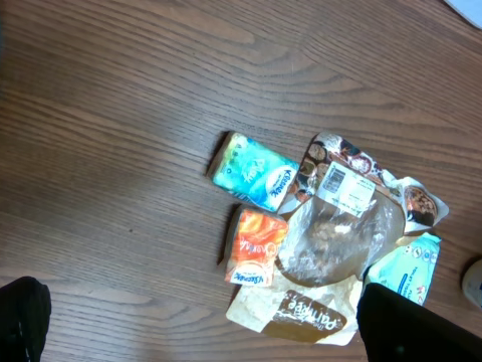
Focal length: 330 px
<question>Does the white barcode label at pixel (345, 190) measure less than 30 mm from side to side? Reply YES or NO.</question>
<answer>NO</answer>
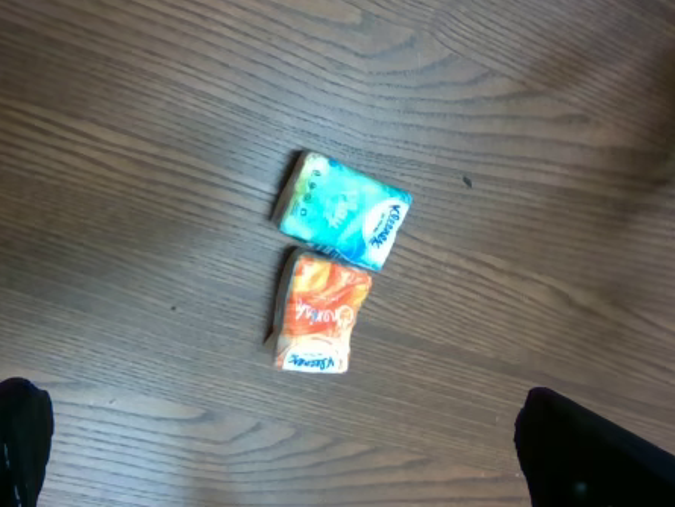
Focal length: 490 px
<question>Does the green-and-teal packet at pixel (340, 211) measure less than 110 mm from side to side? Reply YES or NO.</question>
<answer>YES</answer>
